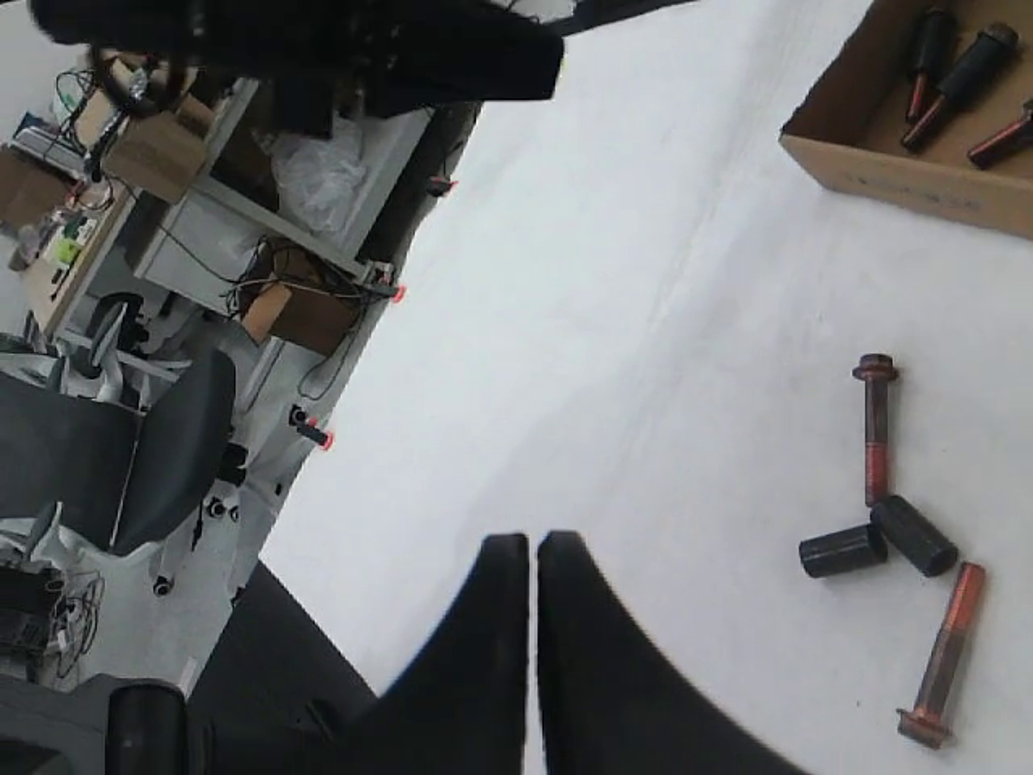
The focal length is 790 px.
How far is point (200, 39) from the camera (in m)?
0.242
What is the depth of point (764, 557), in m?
0.399
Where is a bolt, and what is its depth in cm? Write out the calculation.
Pixel: (924, 725)
Opposite edges: (920, 744), (955, 581)
Apparent size = √((955 − 920)² + (744 − 581)²) = 167 px
Real size ≈ 6.4 cm
Distance from the camera = focal length × real size / apparent size = 790 × 6.4 / 167 = 30.3 cm
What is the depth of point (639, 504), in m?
0.472
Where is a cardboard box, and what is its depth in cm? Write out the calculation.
Pixel: (313, 318)
Opposite edges: (252, 280), (347, 332)
Apparent size = √((347 − 252)² + (332 − 280)²) = 108 px
Real size ≈ 33.4 cm
Distance from the camera = focal length × real size / apparent size = 790 × 33.4 / 108 = 244.3 cm
